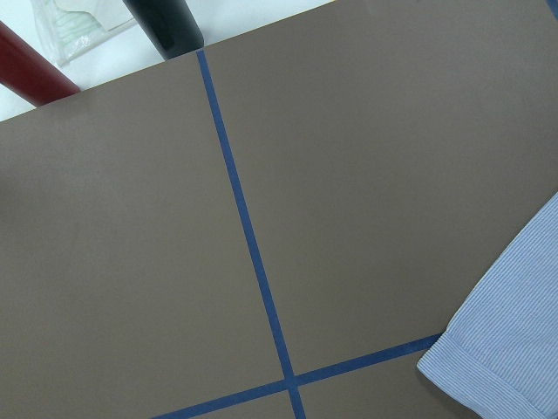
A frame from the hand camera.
The distance of the black bottle at x=166, y=21 from the red bottle at x=30, y=73 is about 19.4 centimetres.
The z-distance from the camera to the red bottle at x=30, y=73 is 53.5 centimetres.
The depth at the cuff at x=514, y=350 is 37.2 centimetres.
Seen from the camera, the black bottle at x=166, y=21 lies at a depth of 53.3 centimetres.
